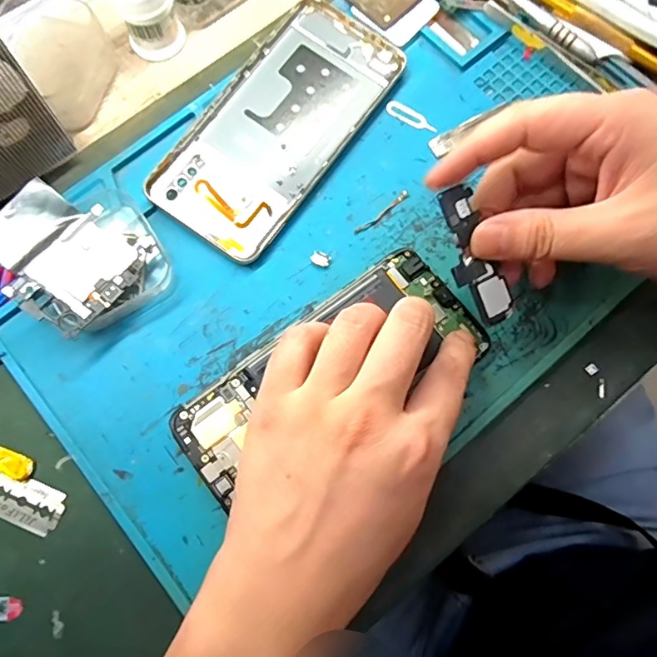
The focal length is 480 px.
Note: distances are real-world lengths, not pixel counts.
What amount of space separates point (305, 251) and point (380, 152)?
0.075 metres

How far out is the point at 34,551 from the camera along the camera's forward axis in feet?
0.740

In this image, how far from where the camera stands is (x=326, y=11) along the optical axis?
0.307 meters

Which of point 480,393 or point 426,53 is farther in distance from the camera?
point 426,53

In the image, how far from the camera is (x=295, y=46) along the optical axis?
0.992 feet

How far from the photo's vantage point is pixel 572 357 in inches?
10.05

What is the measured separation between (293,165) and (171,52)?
0.376 feet

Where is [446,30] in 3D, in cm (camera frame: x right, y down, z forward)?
(7.2, -18.2, 31.5)

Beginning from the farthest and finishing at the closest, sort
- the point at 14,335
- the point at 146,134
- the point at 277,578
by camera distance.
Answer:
1. the point at 146,134
2. the point at 14,335
3. the point at 277,578

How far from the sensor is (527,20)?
1.012ft

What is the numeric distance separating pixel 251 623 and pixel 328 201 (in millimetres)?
214

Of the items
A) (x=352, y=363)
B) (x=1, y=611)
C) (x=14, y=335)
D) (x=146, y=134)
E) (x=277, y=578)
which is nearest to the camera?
(x=277, y=578)

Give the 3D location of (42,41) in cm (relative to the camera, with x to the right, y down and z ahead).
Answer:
(-17.3, -17.2, 30.3)

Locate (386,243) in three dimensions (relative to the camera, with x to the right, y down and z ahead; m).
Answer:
(0.032, -0.046, 0.274)

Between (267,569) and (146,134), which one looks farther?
(146,134)

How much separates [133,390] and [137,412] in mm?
12

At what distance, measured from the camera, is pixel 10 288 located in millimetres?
237

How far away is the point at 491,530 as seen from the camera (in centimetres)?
48.2

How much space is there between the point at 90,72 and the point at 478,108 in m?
0.238

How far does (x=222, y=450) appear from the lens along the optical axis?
0.233 metres

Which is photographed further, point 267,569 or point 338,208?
point 338,208

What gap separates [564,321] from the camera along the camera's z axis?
261 millimetres

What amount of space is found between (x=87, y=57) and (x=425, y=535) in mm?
343
